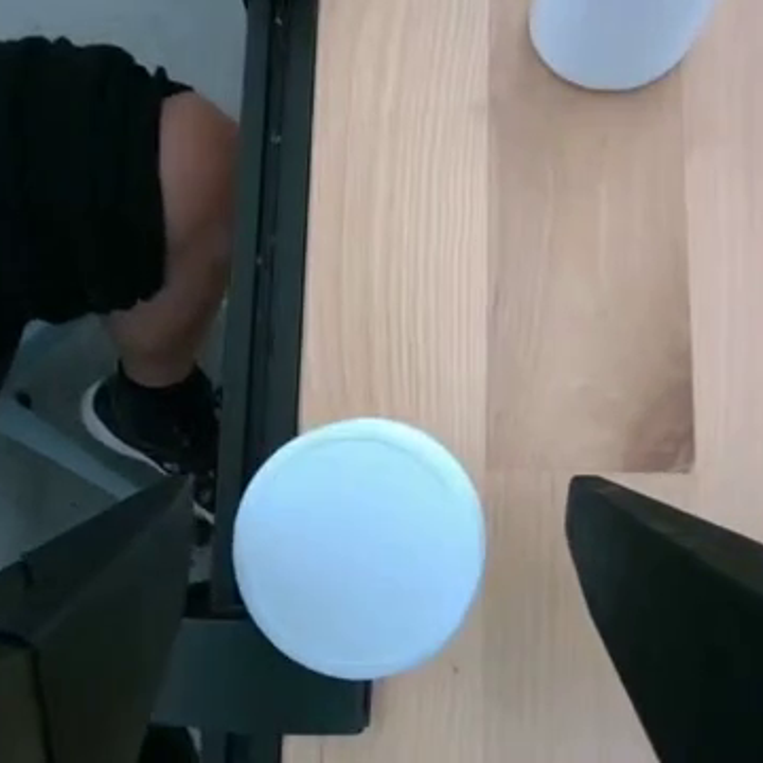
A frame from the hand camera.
State the distance between the gripper fingertips and the white bottle cap seen at (x=357, y=533). (in millimeters) About 13 millimeters from the white bottle cap seen at (x=357, y=533).
